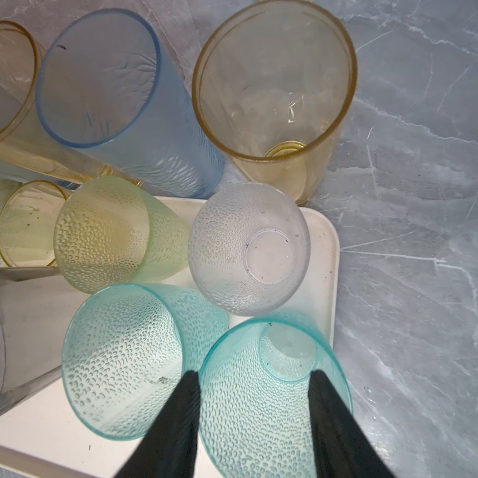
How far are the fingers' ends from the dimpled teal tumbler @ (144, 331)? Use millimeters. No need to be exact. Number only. 162
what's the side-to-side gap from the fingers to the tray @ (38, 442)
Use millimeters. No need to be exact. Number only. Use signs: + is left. +226
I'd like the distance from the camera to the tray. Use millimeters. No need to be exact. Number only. 278
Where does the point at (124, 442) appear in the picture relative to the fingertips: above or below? below
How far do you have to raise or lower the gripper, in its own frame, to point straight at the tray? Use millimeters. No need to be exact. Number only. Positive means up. -220
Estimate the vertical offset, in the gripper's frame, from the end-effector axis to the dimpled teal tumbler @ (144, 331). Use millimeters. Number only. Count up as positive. -82
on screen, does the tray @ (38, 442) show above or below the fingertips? below
